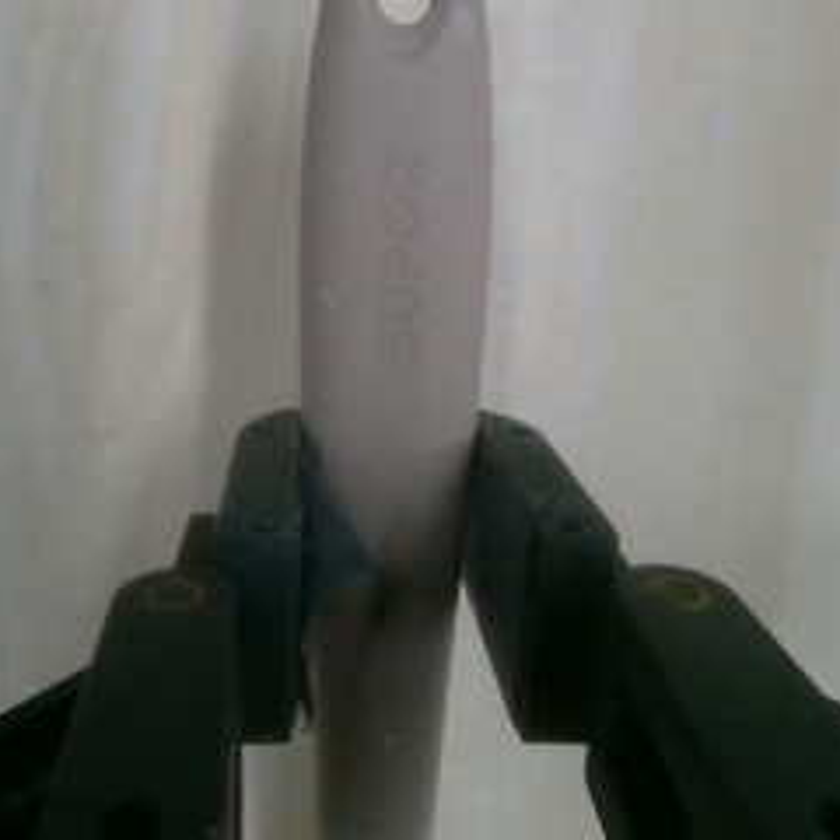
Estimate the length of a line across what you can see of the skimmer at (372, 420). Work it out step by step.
Physical size ≈ 2.1 cm
Edge pixels: (302, 420), (477, 420)
Size in the image = 477 - 302 = 175 px
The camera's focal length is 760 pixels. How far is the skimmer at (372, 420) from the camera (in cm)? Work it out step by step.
Distance from the camera = focal length · physical size / size in the image = 760 · 2.1 / 175 = 9.1 cm
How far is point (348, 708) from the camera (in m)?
0.093
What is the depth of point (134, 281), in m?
0.128
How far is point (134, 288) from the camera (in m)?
0.129
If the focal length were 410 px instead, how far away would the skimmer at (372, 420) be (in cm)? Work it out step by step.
Distance from the camera = focal length · physical size / size in the image = 410 · 2.1 / 175 = 4.9 cm
